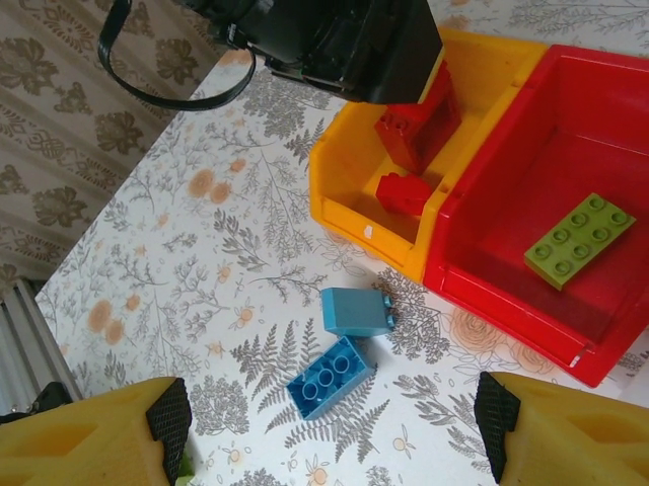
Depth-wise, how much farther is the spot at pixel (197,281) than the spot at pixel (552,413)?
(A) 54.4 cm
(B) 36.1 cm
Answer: B
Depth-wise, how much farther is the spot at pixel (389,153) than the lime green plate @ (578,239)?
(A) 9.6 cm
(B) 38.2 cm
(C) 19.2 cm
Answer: A
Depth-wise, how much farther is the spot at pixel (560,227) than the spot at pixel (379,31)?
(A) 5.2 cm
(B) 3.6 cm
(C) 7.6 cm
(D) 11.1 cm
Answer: C
